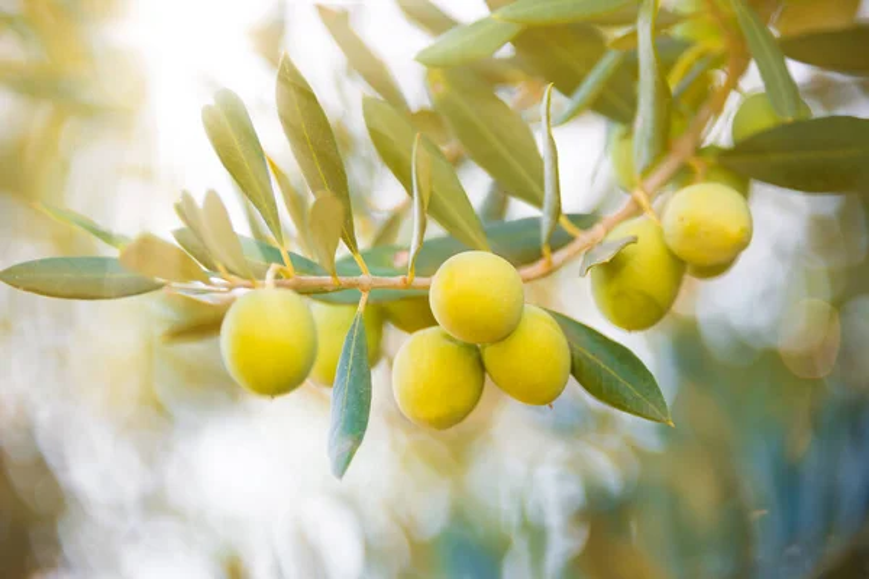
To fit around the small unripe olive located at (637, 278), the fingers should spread 2 cm.
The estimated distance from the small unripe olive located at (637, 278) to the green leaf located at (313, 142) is 8 cm.
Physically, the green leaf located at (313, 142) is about 4 cm in length.
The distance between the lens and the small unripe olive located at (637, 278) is 24 cm.
